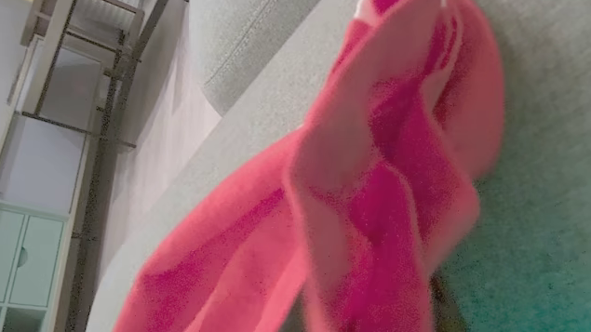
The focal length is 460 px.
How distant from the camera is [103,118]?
2.975 metres

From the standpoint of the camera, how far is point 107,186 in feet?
8.489

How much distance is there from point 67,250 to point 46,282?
162 mm

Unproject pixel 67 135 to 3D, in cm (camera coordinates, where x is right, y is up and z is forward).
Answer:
(-111.7, 14.6, 248.2)

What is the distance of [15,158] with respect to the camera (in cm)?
226.2

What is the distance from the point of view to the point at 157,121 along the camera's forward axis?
2.060 metres

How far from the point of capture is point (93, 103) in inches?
103.22

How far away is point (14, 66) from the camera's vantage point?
9.319ft

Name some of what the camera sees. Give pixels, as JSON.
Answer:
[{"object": "garment", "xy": [369, 201]}]

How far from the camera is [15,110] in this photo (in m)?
2.387

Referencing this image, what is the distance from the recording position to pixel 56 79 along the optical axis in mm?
2587

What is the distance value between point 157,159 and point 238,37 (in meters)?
1.531

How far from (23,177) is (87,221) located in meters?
0.495

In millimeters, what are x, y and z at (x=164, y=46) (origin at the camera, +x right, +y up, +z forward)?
(-611, 566, 2349)

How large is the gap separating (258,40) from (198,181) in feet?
0.611
